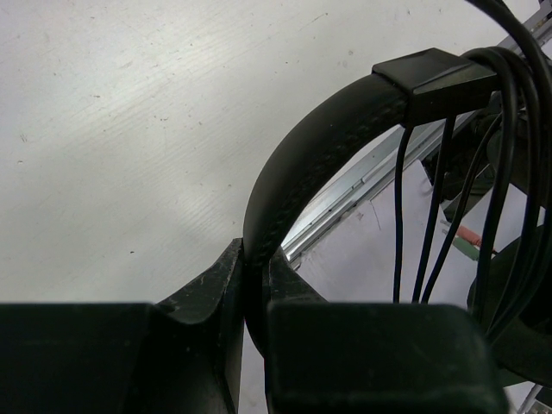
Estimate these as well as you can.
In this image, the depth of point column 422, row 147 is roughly forty-three centimetres.
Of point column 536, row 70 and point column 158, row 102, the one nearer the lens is point column 536, row 70.
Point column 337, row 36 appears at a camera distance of thirty-seven centimetres.
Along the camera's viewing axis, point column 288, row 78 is thirty-five centimetres out.
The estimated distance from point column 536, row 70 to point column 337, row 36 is thirty-two centimetres.
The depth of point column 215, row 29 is thirty-two centimetres.
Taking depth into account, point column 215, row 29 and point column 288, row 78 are nine centimetres apart.
